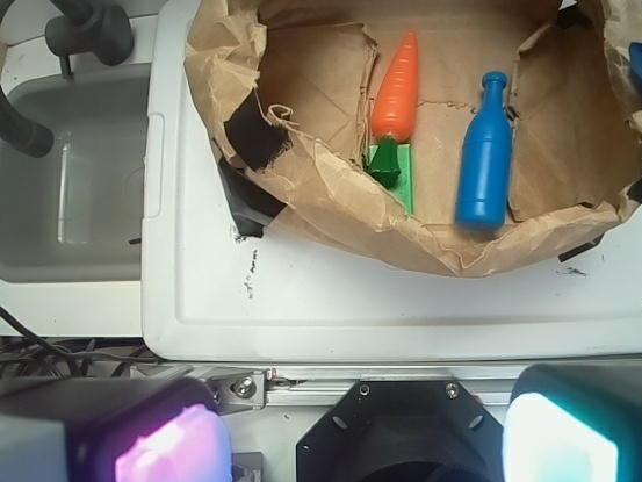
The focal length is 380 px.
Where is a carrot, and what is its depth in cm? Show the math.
Pixel: (392, 115)
Edges: (374, 104), (415, 112)
Apparent size = √((415 - 374)² + (112 - 104)²) = 42 px
Real size ≈ 2.9 cm
Distance = focal length × real size / apparent size = 380 × 2.9 / 42 = 26.2 cm
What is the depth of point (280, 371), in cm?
27.4
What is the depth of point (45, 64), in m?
0.317
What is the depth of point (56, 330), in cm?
29.6
